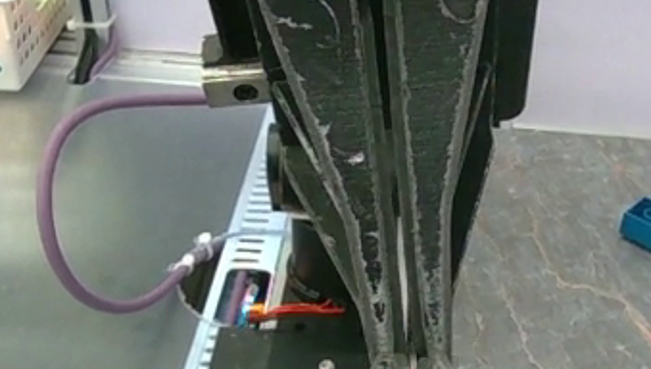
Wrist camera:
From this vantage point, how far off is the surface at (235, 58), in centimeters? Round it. 21 centimeters
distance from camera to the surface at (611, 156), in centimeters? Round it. 69 centimeters
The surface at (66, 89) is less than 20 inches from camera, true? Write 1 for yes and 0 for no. 0
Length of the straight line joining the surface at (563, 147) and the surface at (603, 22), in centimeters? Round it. 13 centimeters
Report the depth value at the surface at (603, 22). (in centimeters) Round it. 75 centimeters
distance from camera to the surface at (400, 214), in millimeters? 152 millimeters
